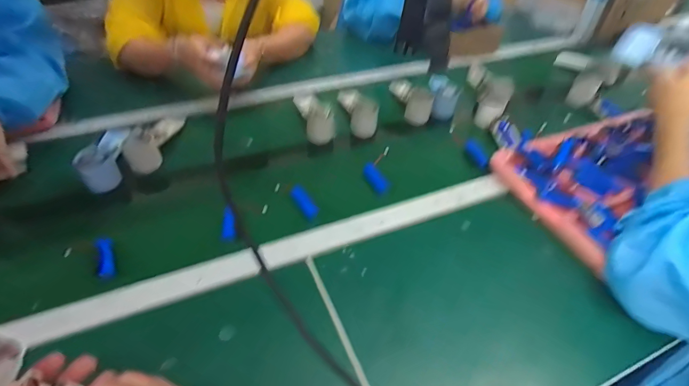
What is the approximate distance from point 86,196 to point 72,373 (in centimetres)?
34.9

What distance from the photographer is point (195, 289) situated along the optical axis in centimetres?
49.5

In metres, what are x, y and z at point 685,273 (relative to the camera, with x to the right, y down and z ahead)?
(0.376, 0.089, 0.410)

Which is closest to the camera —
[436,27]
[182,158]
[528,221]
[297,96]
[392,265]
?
[436,27]

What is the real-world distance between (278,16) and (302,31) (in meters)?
0.09

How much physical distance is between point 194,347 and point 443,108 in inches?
25.45

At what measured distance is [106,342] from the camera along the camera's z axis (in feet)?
1.39

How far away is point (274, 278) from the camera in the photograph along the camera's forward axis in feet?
1.55

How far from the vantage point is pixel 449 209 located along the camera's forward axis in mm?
596

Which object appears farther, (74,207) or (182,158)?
(182,158)

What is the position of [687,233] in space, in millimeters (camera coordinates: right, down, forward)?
(394, 46, 426)

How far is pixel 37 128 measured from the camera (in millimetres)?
672

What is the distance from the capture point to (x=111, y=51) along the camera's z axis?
0.79m

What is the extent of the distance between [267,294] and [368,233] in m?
0.17

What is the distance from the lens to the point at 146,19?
0.87m

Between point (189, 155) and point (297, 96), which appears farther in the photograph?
point (297, 96)

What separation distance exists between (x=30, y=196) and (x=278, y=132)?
50.1 centimetres

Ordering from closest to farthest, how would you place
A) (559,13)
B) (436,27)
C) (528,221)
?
(436,27), (528,221), (559,13)

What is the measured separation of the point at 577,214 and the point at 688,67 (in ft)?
0.94

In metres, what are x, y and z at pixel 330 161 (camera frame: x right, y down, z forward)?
(-0.028, -0.062, 0.735)

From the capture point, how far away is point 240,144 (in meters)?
0.86

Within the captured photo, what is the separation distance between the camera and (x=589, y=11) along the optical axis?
3.435 feet

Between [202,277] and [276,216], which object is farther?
[276,216]
